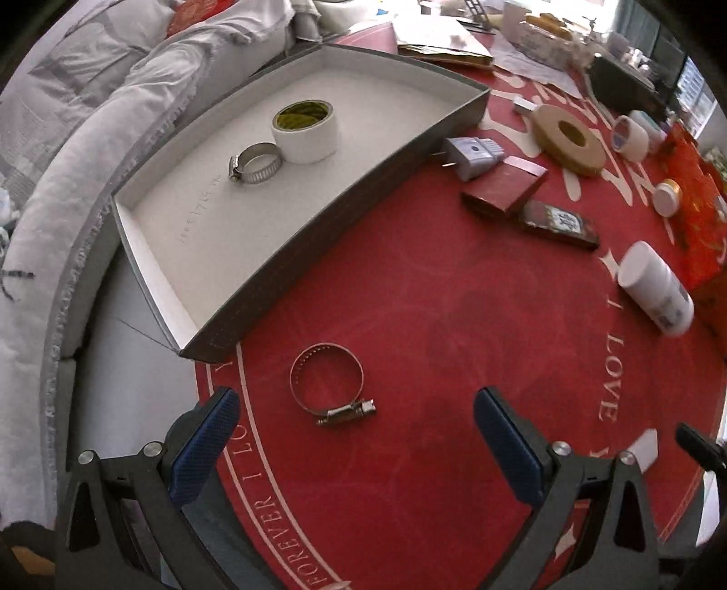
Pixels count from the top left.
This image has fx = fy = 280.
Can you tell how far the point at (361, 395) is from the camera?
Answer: 13.1 cm
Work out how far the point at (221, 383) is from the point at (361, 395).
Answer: 7.8 cm
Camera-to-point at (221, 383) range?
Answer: 14.0 cm
